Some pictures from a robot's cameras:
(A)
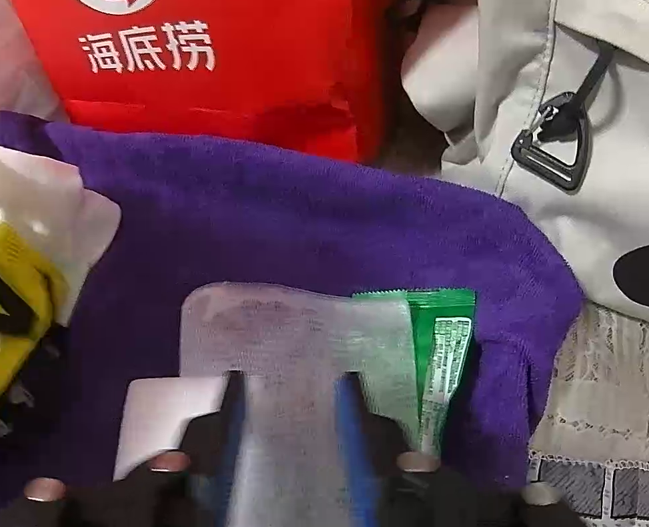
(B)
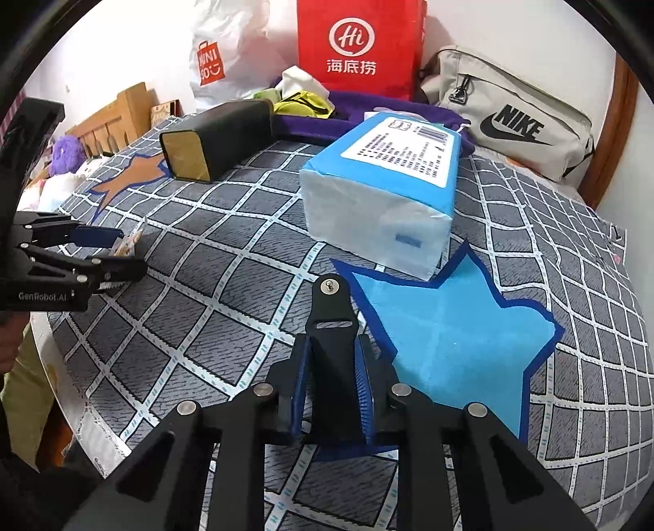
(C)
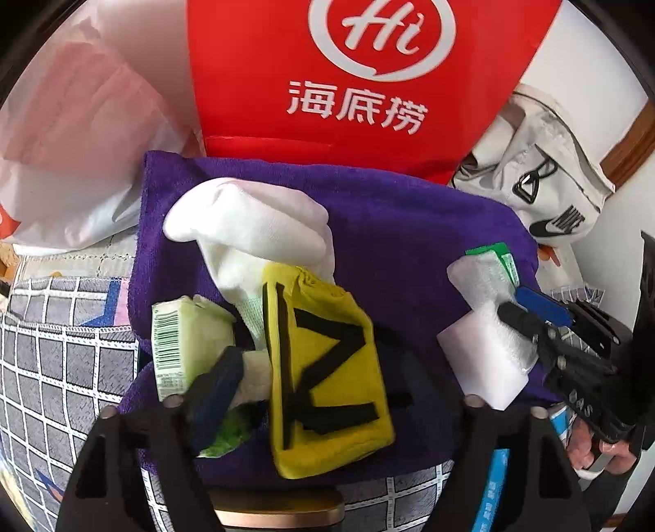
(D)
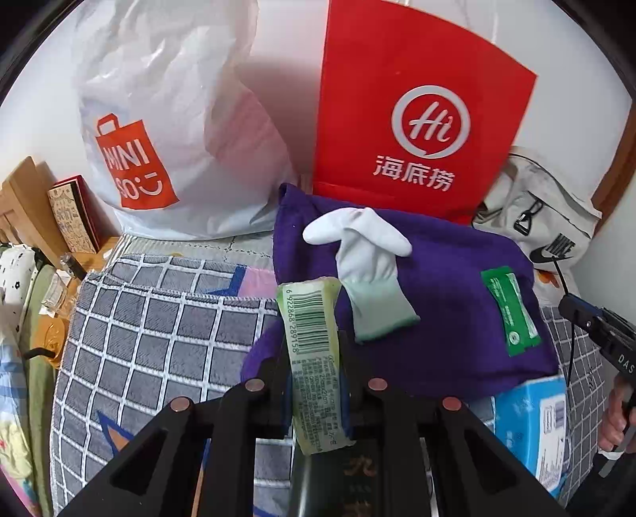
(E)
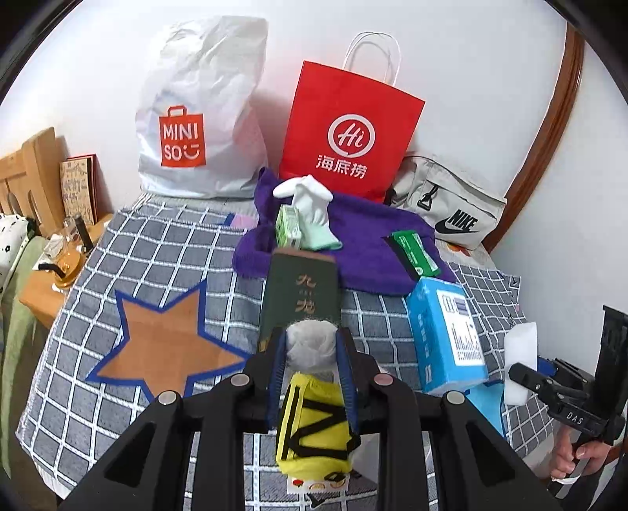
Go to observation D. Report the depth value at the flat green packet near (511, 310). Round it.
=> 0.24 metres
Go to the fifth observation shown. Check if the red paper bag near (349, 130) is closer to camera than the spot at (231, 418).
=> nope
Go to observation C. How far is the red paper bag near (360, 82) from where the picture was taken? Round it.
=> 0.12 metres
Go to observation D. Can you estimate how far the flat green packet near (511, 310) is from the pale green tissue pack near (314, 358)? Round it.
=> 0.30 metres
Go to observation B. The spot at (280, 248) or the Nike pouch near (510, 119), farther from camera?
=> the Nike pouch near (510, 119)
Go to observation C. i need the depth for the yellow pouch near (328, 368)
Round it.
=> 0.12 metres
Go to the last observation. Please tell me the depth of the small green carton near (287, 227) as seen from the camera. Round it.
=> 0.31 metres
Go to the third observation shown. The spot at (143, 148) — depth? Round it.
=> 0.12 metres
